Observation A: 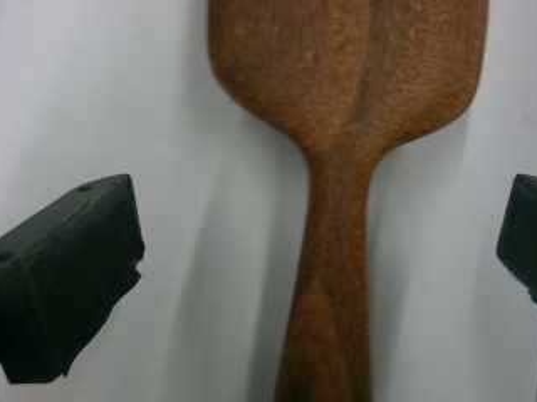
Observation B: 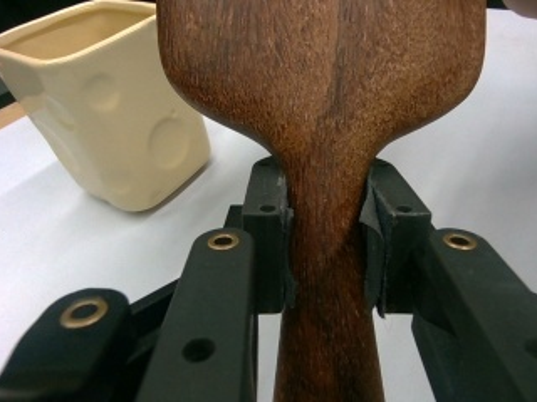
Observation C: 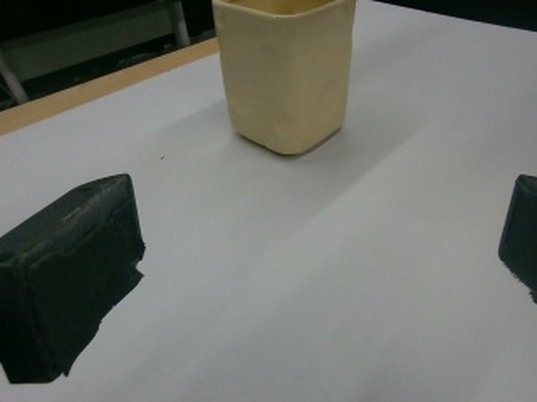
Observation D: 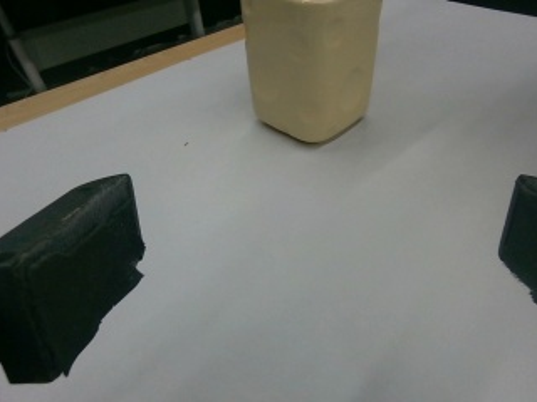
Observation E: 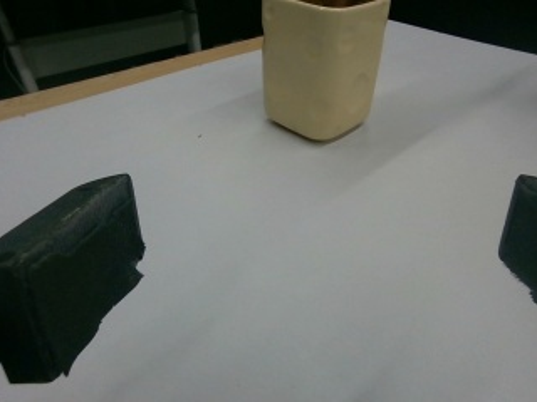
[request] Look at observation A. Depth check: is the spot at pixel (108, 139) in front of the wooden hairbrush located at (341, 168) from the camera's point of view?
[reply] no
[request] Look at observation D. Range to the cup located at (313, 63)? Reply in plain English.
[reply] The camera sees the cup located at (313, 63) at a depth of 0.243 meters.
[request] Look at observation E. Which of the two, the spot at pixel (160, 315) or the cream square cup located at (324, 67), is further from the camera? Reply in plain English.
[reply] Checking the spot at pixel (160, 315) against the cream square cup located at (324, 67), the farther from the camera turns out to be the cream square cup located at (324, 67).
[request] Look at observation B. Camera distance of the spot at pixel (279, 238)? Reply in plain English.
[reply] The spot at pixel (279, 238) is at a depth of 0.074 meters.
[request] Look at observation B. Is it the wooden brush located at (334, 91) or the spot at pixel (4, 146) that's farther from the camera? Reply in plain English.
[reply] Of the wooden brush located at (334, 91) and the spot at pixel (4, 146), the camera is farther from the spot at pixel (4, 146).
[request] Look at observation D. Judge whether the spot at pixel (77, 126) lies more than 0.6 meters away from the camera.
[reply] no
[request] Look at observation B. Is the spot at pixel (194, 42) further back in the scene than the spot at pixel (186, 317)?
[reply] yes
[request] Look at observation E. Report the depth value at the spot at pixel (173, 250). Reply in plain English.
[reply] The scene depth at the spot at pixel (173, 250) is 0.228 meters.
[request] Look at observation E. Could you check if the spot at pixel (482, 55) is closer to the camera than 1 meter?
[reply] yes
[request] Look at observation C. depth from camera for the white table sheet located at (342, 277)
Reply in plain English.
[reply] The camera sees the white table sheet located at (342, 277) at a depth of 0.211 meters.
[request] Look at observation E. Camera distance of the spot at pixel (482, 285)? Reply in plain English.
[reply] Along the camera's viewing axis, the spot at pixel (482, 285) is 0.203 meters out.
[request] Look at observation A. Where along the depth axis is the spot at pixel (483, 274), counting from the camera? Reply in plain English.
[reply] From where the picture was taken, the spot at pixel (483, 274) is about 0.129 meters away.
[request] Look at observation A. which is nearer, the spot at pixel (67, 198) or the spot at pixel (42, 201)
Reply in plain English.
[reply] Comparing the spot at pixel (67, 198) and the spot at pixel (42, 201), the smaller distance from the camera belongs to the spot at pixel (67, 198).
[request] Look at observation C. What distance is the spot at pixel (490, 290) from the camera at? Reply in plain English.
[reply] Seen from the camera, the spot at pixel (490, 290) lies at a depth of 0.197 meters.
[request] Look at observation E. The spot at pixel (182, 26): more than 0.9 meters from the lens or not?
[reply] yes
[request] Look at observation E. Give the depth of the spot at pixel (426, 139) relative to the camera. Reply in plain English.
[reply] The spot at pixel (426, 139) has a depth from the camera of 0.331 meters.
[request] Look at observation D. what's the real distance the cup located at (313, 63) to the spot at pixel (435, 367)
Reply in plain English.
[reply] The segment joining the cup located at (313, 63) and the spot at pixel (435, 367) has a length of 0.195 meters.
